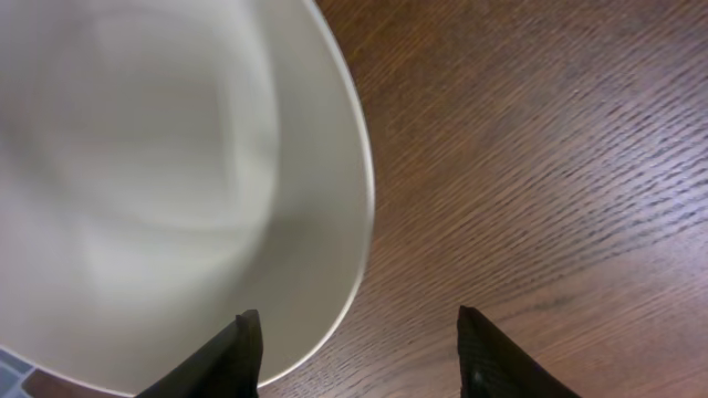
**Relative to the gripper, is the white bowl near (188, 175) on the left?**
yep

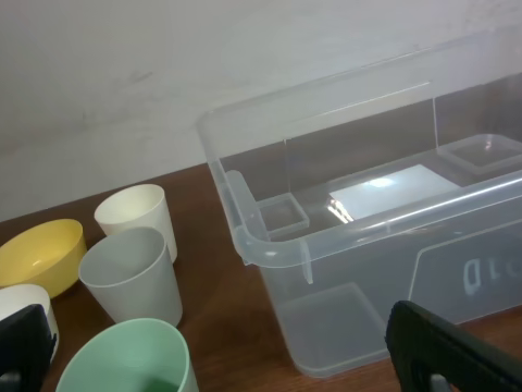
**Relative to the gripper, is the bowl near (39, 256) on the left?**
yep

